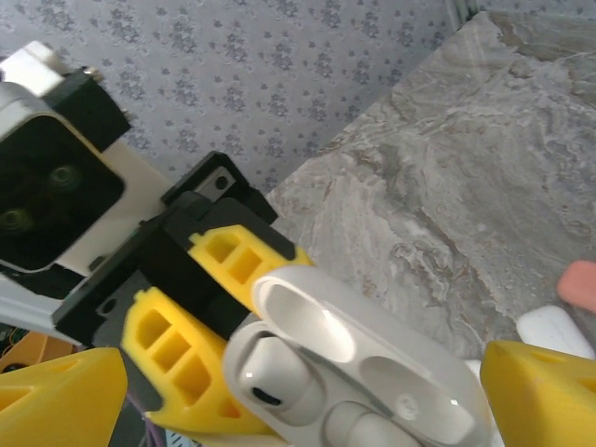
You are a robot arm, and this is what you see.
Supposing the image were spun a quarter turn twice, would the open lid at x=372, y=349 lie to the right or left of the red-orange earbud at x=579, y=284?
right

Would the open lid at x=372, y=349 lead if the red-orange earbud at x=579, y=284 and the open lid at x=372, y=349 got reeled in toward the camera together?
yes

Which direction, right or left, do you sweep the red-orange earbud at x=579, y=284 to get it closer to the gripper, as the camera sees it?
left

Would the red-orange earbud at x=579, y=284 take up less of the picture if it were relocated to the open lid at x=372, y=349's position?
no

